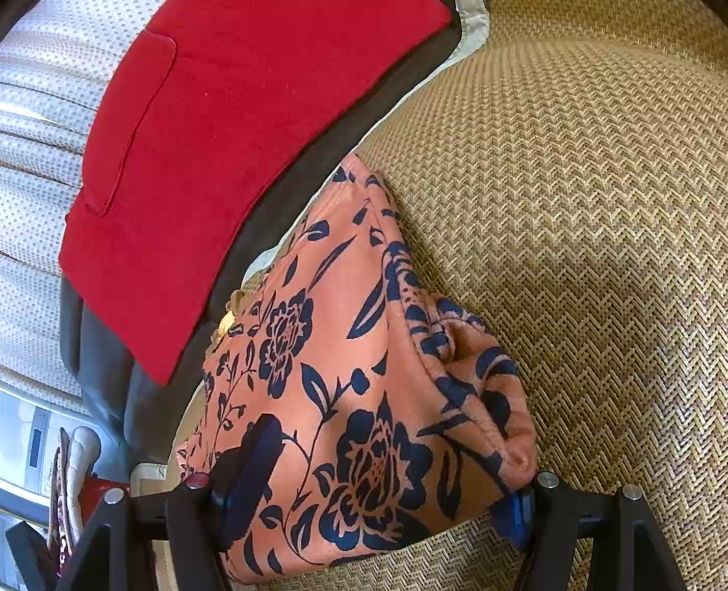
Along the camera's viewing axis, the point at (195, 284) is 0.490 meters out.
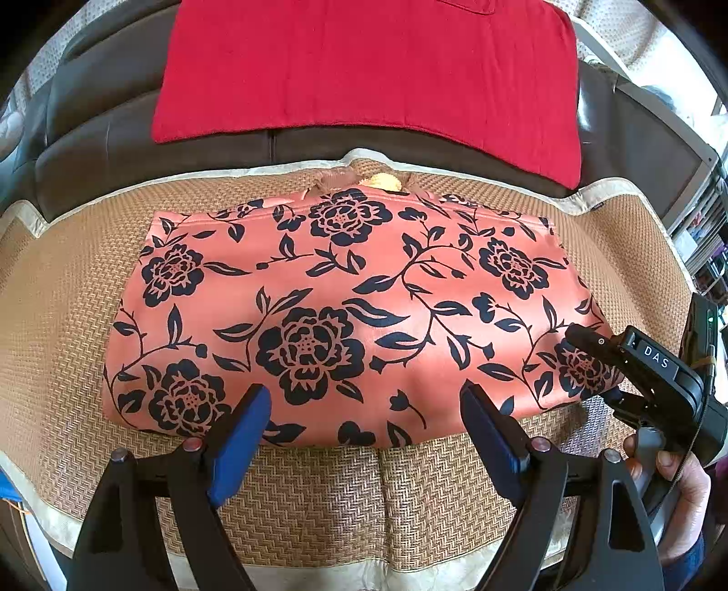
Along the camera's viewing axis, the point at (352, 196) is 0.253 meters out.
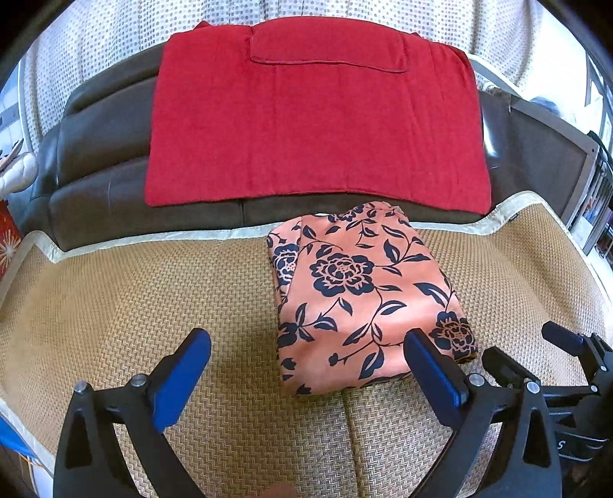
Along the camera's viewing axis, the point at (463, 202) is 0.543 meters out.
